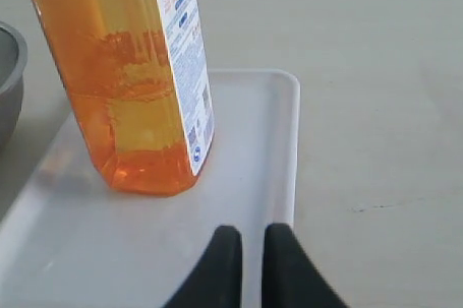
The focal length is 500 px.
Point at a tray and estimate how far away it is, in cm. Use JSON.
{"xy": [104, 271], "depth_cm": 31.9}
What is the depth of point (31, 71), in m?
0.522
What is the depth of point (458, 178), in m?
0.360
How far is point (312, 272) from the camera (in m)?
0.093
